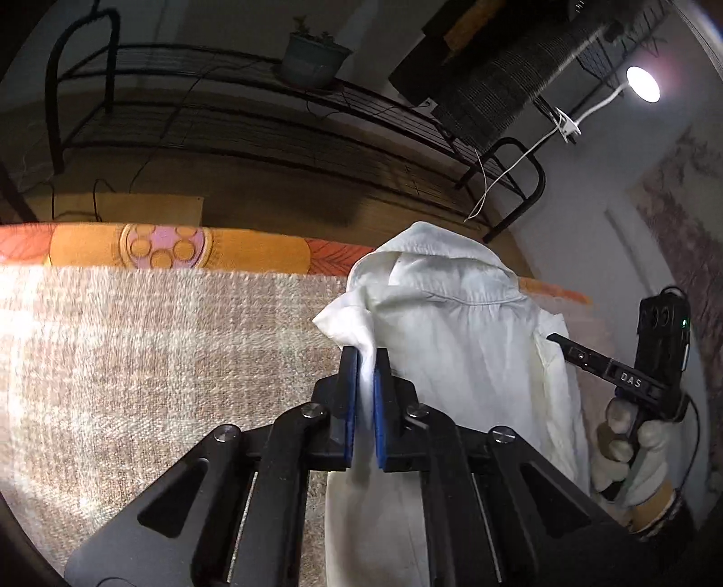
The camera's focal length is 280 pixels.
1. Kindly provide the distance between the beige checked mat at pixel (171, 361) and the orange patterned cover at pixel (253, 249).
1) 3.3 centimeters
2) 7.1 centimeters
2) 7.1 centimeters
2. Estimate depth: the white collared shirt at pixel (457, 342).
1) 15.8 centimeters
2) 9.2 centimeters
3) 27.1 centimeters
1) 15.8 centimeters
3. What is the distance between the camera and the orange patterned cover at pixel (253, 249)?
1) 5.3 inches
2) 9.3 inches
1) 5.3 inches
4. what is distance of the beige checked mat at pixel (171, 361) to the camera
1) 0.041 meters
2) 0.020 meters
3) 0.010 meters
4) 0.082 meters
4) 0.082 meters
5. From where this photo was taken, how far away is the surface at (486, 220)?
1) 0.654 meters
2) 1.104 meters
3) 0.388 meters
2) 1.104 meters
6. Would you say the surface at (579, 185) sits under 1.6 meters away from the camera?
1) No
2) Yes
2) Yes
